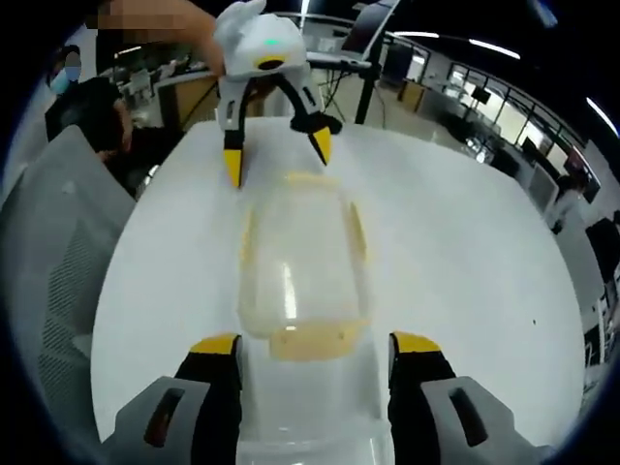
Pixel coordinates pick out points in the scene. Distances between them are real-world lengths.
Q: need distance the spot at <363, 212> to the spot at <154, 252>
A: 23.9 cm
Q: So how far away from us is the spot at <298, 322> in this picture?
A: 15.2 cm
Q: Estimate the distance between the camera and the spot at <297, 371>.
A: 12.9 cm
Q: Is the spot at <396, 343> further away from the camera than the spot at <363, 212>?
A: No
